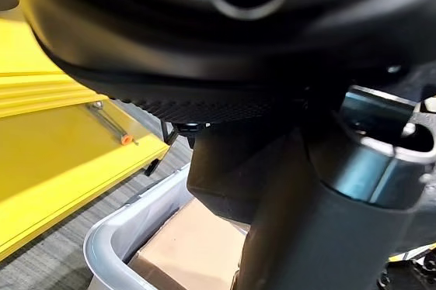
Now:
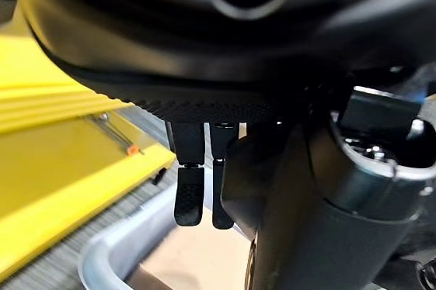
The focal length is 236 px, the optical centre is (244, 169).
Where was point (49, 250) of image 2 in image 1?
[41, 236]
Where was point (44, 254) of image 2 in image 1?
[36, 241]
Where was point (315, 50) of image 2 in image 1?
on the gripper
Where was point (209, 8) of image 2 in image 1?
on the gripper
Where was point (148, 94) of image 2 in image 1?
on the gripper
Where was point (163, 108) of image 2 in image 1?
on the gripper
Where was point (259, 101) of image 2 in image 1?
on the gripper
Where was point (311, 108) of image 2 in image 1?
on the gripper
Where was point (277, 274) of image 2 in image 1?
on the gripper
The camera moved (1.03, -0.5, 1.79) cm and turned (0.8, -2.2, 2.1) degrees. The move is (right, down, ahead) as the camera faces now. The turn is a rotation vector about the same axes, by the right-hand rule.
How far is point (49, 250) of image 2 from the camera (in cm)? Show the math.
Match in image 1: (41, 236)
Lens distortion: small
Corrected for the turn = (41, 236) rotated by (-0.8, 2.2, -2.1) degrees = (58, 244)
Shift in x = 58 - 49 = 9 px, too small to triangulate
Depth ≈ 57.8 cm
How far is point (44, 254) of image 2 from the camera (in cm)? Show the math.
Match in image 1: (36, 241)
Lens distortion: small
Corrected for the turn = (36, 241) rotated by (-0.8, 2.2, -2.1) degrees = (53, 249)
Shift in x = 53 - 44 = 9 px, too small to triangulate
Depth ≈ 56.6 cm
